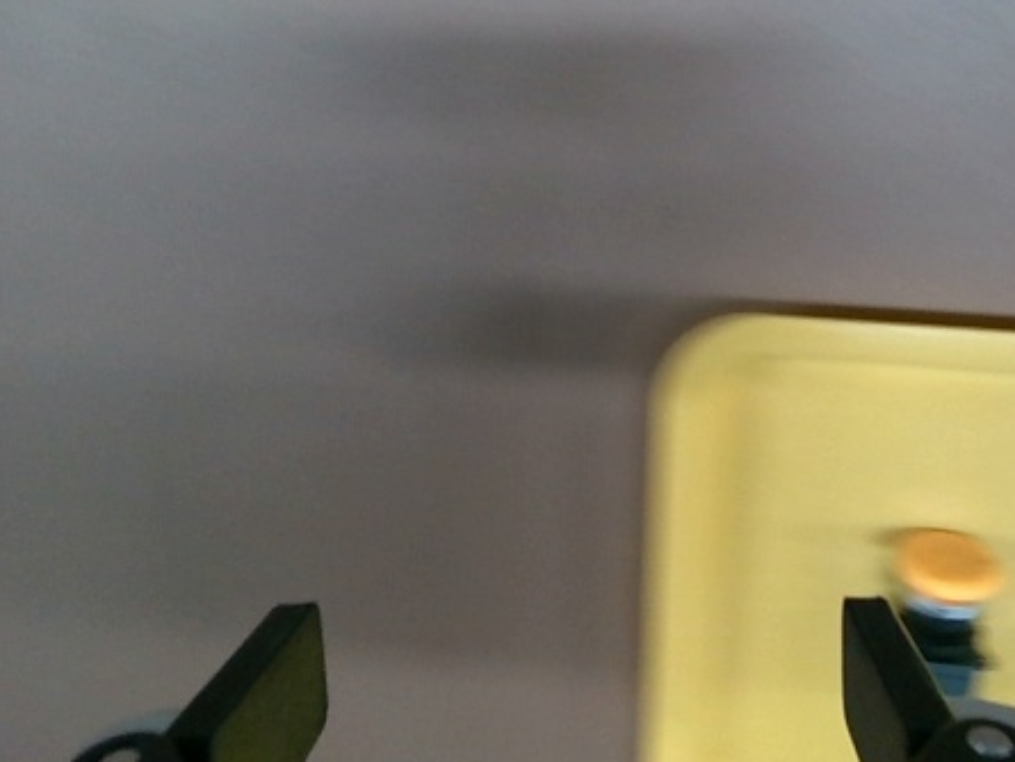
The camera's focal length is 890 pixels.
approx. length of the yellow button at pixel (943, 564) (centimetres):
4.0
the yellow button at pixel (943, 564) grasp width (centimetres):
2.8
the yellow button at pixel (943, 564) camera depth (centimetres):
33.7
